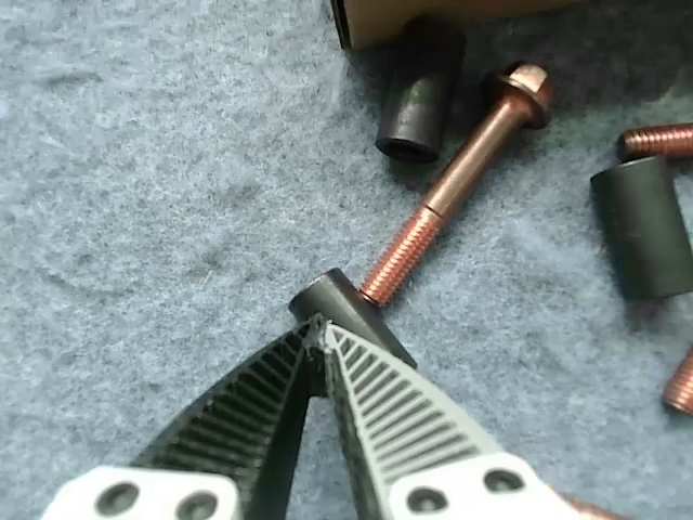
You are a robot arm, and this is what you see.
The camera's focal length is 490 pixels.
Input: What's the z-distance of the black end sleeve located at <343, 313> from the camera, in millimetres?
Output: 121 millimetres
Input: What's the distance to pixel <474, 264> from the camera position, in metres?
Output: 0.136 metres
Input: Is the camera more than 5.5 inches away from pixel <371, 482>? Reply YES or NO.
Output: NO
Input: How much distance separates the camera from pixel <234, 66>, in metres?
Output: 0.148 metres
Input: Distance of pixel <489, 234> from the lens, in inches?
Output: 5.4 inches
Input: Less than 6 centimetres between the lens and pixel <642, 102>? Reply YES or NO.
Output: NO
